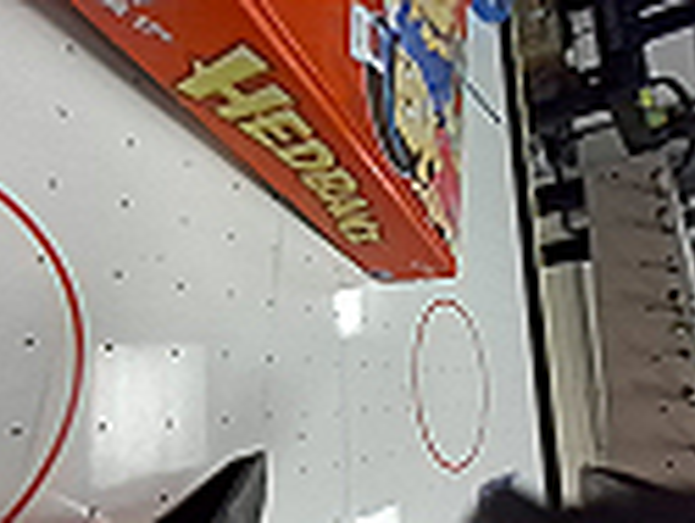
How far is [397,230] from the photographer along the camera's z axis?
0.243m

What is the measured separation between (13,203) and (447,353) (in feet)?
0.970

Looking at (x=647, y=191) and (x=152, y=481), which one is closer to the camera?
(x=152, y=481)

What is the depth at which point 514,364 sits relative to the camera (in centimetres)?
48.4

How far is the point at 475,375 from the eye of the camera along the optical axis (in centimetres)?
40.8

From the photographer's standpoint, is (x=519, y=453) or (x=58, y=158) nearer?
(x=58, y=158)

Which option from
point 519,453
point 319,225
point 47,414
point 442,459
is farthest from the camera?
point 519,453

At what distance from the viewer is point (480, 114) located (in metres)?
0.526

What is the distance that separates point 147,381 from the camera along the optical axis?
0.175m

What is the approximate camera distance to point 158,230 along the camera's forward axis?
188 mm

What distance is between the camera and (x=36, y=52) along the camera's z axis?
0.161 metres

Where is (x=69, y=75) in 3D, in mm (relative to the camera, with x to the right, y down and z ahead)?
(-94, -63, 169)

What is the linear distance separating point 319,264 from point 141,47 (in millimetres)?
135

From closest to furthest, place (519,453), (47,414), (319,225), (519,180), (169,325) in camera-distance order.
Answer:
(47,414)
(169,325)
(319,225)
(519,453)
(519,180)

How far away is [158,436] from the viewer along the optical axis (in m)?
0.175

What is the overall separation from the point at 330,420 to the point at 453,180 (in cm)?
14.7

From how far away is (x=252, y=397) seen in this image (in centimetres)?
21.3

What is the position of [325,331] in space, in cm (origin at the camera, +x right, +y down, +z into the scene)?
(-1.2, 3.6, 25.9)

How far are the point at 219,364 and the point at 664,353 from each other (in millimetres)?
1753

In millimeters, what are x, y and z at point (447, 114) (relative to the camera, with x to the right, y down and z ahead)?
(58, -85, 293)

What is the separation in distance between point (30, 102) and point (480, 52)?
0.502m

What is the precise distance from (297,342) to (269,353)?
2.0cm

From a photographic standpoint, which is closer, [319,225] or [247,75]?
[247,75]
